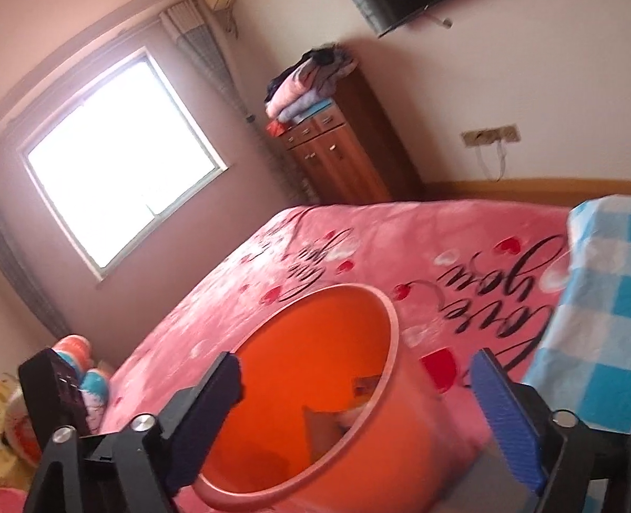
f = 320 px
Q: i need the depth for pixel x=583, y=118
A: The scene depth at pixel x=583, y=118 is 0.91 m.
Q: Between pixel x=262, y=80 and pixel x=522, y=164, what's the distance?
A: From pixel x=262, y=80 to pixel x=522, y=164 it is 2.16 m.
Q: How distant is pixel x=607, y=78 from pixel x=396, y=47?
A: Pixel x=607, y=78 lies at a distance from pixel x=396, y=47 of about 1.08 m.
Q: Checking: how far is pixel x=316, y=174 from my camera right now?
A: Seen from the camera, pixel x=316, y=174 lies at a depth of 2.46 m.
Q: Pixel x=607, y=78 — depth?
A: The z-distance from the camera to pixel x=607, y=78 is 0.70 m.
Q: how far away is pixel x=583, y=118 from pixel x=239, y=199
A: The real-world distance between pixel x=239, y=199 and pixel x=583, y=118 is approximately 2.44 m.
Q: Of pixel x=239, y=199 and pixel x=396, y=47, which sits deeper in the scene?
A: From the camera's viewpoint, the farther of pixel x=239, y=199 and pixel x=396, y=47 is pixel x=239, y=199.
